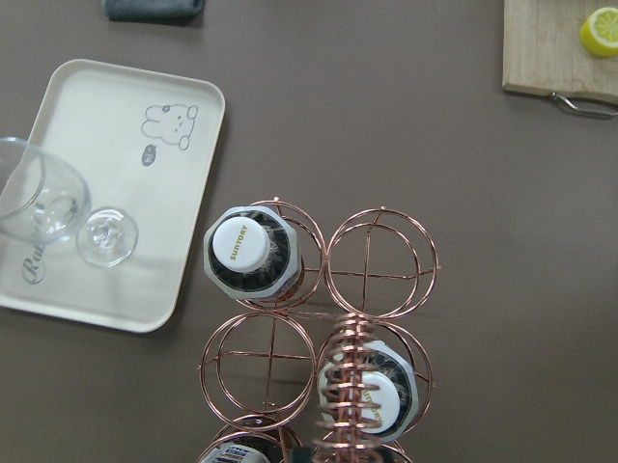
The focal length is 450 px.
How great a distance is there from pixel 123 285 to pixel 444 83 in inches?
18.50

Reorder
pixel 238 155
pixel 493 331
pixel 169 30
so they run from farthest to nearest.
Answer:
pixel 169 30 → pixel 238 155 → pixel 493 331

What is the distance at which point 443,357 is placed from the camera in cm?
50.7

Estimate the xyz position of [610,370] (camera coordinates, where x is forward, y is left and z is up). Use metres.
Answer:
(0.509, -0.343, -0.156)

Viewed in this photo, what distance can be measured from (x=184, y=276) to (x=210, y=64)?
27.6 cm

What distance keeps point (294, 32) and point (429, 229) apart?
12.30 inches

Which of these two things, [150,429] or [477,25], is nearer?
[150,429]

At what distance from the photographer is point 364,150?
55.9 cm

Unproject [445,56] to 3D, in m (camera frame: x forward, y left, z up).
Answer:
(0.592, -0.179, 0.235)

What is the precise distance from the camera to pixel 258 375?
0.497 m

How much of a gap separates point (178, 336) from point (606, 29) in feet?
2.134

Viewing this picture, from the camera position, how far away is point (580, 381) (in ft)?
1.658

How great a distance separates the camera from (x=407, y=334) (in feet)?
1.664

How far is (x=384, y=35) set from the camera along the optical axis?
1.957ft

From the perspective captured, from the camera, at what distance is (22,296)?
0.506 meters

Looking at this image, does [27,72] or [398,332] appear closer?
[398,332]

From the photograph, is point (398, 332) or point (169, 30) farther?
point (169, 30)

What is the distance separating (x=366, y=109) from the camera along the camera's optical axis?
572 mm

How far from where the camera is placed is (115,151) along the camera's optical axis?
21.57 inches

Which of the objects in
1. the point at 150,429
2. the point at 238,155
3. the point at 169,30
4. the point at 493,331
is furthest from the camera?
the point at 169,30

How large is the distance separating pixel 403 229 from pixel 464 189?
0.308 ft

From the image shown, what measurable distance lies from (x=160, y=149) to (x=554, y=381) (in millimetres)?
534

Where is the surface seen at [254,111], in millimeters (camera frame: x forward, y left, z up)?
(567, 69, 155)
